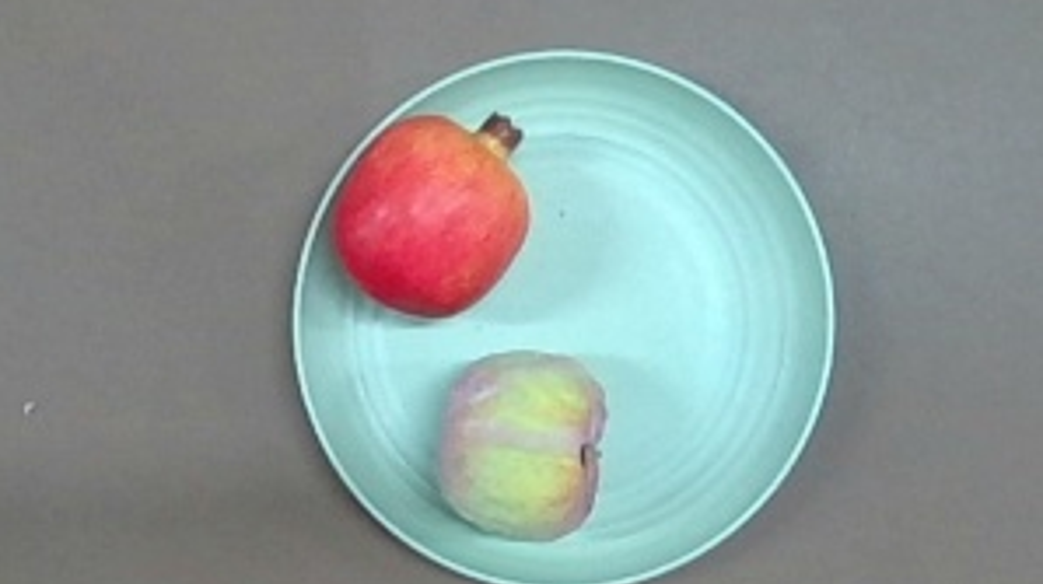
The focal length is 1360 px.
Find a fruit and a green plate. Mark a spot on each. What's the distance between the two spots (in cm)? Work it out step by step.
Fruit: pixel (432, 215), depth ≈ 51.6 cm
Green plate: pixel (673, 267), depth ≈ 58.2 cm
Offset across the image ≈ 10.1 cm
Depth offset = 58.2 − 51.6 = 6.6 cm
Straight-line distance = √(offset across the image² + depth offset²) = √(10.1² + 6.6²) = 12.1 cm
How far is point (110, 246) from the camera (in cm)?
58.9
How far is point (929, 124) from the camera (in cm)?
57.7
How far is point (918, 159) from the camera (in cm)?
57.8
